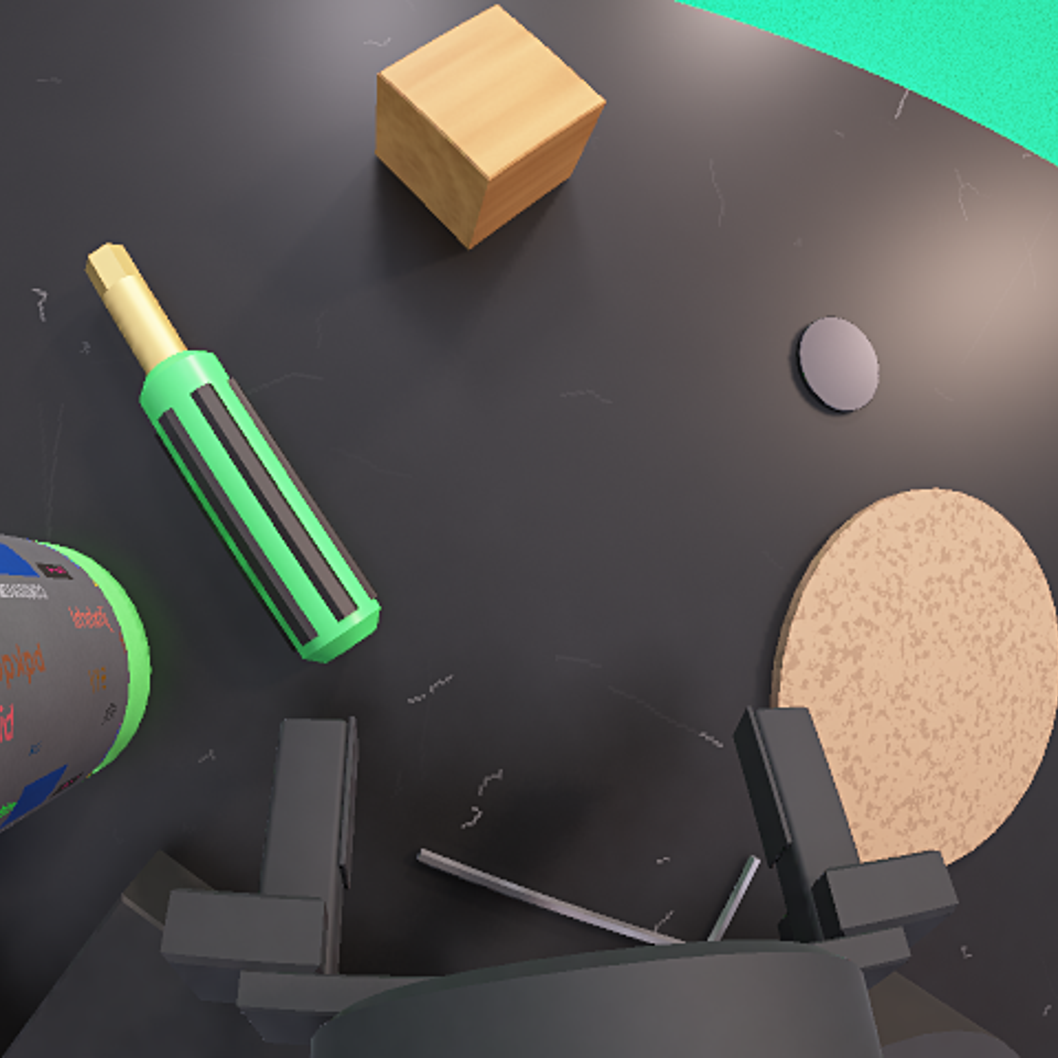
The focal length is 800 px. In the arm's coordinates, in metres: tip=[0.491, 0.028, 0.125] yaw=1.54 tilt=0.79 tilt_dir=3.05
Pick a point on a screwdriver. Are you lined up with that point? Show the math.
Screwdriver: at (239, 477)
Where the gripper would land, going straight down: (527, 710)
Offset right in the picture ≈ -0.056 m
Offset up in the picture ≈ 0.045 m
Picture right, in the arm's axes = (cos(yaw), sin(yaw)) = (cos(1.54), sin(1.54)) = (0.031, 1.000)
Picture up, in the arm's axes = (-sin(yaw), cos(yaw)) = (-1.000, 0.031)
Move = offset right × picture right + offset up × picture up = -0.056 × (0.031, 1.000) + 0.045 × (-1.000, 0.031) = (-0.047, -0.055) m
Target = tip + move = (0.491, 0.028) + (-0.047, -0.055) = (0.444, -0.027) m
Length of the move = √((-0.047)² + (-0.055)²) = 0.072 m
Lined up (within 0.02 m)? 0.072 ≥ 0.02, so no
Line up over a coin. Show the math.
Coin: at (838, 364)
Where the gripper would land, going straight down: (527, 710)
Offset right in the picture ≈ 0.078 m
Offset up in the picture ≈ 0.077 m
Picture right, in the arm's axes = (cos(yaw), sin(yaw)) = (cos(1.54), sin(1.54)) = (0.031, 1.000)
Picture up, in the arm's axes = (-sin(yaw), cos(yaw)) = (-1.000, 0.031)
Move = offset right × picture right + offset up × picture up = 0.078 × (0.031, 1.000) + 0.077 × (-1.000, 0.031) = (-0.075, 0.080) m
Target = tip + move = (0.491, 0.028) + (-0.075, 0.080) = (0.416, 0.108) m
Length of the move = √((-0.075)² + 0.080²) = 0.110 m
Lined up already (within 0.02 m)? 0.110 ≥ 0.02, so no
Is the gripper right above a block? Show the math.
Block: at (483, 122)
Where the gripper would land, going straight down: (527, 710)
Offset right in the picture ≈ -0.012 m
Offset up in the picture ≈ 0.112 m
Picture right, in the arm's axes = (cos(yaw), sin(yaw)) = (cos(1.54), sin(1.54)) = (0.031, 1.000)
Picture up, in the arm's axes = (-sin(yaw), cos(yaw)) = (-1.000, 0.031)
Move = offset right × picture right + offset up × picture up = -0.012 × (0.031, 1.000) + 0.112 × (-1.000, 0.031) = (-0.112, -0.009) m
Target = tip + move = (0.491, 0.028) + (-0.112, -0.009) = (0.379, 0.019) m
Length of the move = √((-0.112)² + (-0.009)²) = 0.112 m
Lined up (within 0.02 m)? 0.112 ≥ 0.02, so no
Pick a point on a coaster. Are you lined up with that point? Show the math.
Coaster: at (924, 671)
Where the gripper would land, going straight down: (527, 710)
Offset right in the picture ≈ 0.099 m
Offset up in the picture ≈ 0.004 m
Picture right, in the arm's axes = (cos(yaw), sin(yaw)) = (cos(1.54), sin(1.54)) = (0.031, 1.000)
Picture up, in the arm's axes = (-sin(yaw), cos(yaw)) = (-1.000, 0.031)
Move = offset right × picture right + offset up × picture up = 0.099 × (0.031, 1.000) + 0.004 × (-1.000, 0.031) = (-0.001, 0.099) m
Target = tip + move = (0.491, 0.028) + (-0.001, 0.099) = (0.490, 0.127) m
Length of the move = √((-0.001)² + 0.099²) = 0.099 m
Lined up (within 0.02 m)? 0.099 ≥ 0.02, so no
